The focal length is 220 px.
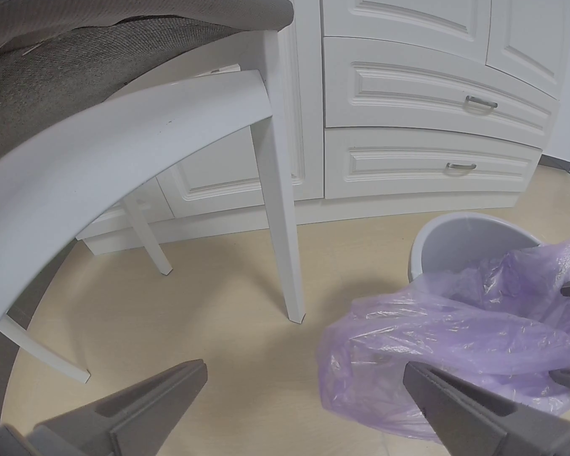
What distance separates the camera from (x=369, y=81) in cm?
38.4

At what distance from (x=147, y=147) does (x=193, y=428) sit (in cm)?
39.9

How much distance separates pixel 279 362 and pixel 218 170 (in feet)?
1.402

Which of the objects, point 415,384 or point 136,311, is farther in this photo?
point 136,311

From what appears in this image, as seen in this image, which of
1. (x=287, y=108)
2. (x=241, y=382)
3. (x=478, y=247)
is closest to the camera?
(x=478, y=247)

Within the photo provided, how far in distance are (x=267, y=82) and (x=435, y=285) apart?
201mm

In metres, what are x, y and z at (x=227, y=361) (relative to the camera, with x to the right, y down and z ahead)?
(-0.108, 0.236, 0.342)

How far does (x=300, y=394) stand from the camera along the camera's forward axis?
285 millimetres

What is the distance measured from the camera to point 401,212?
1.992 feet

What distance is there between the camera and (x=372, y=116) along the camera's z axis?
1.409 ft

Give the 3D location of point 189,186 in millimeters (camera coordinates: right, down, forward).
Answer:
(-235, -106, 517)

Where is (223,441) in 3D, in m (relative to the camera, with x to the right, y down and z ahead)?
(-0.103, 0.320, 0.233)

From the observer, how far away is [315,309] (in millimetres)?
409

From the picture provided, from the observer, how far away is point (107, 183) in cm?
7.2

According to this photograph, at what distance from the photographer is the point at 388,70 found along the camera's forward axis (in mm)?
367

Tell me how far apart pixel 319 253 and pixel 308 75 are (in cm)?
39.1

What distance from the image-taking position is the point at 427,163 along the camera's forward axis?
497 millimetres

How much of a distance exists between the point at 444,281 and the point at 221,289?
17.41 inches

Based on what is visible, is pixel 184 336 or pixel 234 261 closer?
pixel 184 336

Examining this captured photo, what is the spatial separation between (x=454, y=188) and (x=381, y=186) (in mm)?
251

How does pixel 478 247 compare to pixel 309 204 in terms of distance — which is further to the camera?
pixel 309 204

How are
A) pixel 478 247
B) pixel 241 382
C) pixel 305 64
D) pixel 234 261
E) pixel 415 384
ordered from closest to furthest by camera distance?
1. pixel 415 384
2. pixel 478 247
3. pixel 241 382
4. pixel 305 64
5. pixel 234 261

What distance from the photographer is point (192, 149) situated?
0.365 ft
